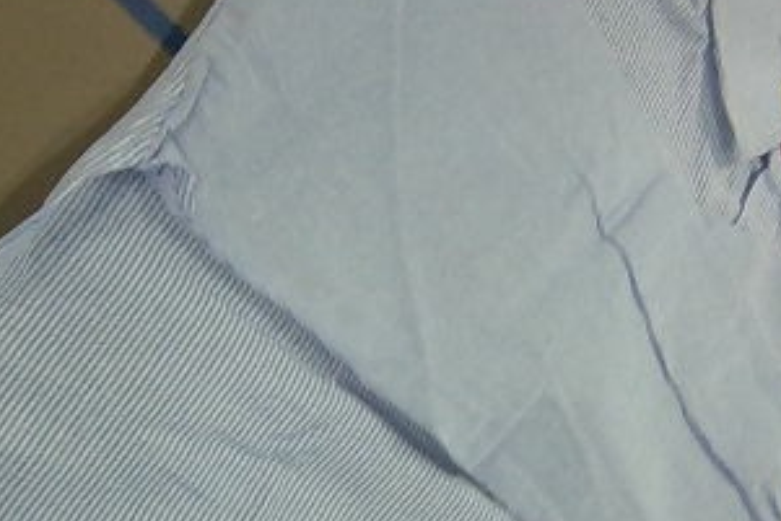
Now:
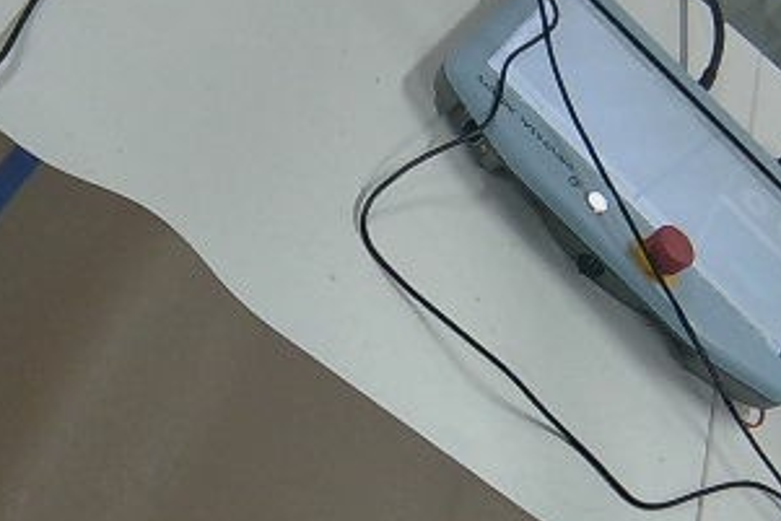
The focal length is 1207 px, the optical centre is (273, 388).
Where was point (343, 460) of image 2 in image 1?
out of view
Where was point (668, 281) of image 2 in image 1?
out of view
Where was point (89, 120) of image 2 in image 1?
out of view
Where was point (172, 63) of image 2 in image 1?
out of view
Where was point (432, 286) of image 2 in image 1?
out of view
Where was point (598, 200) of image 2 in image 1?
out of view
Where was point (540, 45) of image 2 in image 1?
out of view
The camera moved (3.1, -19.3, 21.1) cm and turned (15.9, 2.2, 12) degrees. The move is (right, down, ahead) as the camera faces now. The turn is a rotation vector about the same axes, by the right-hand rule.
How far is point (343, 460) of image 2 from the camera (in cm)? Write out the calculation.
Same point in image 1: out of view, so can't triangulate
Depth by eye ≈ 42.9 cm
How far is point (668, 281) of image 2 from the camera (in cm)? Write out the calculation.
Same point in image 1: out of view, so can't triangulate
Depth by eye ≈ 73.3 cm
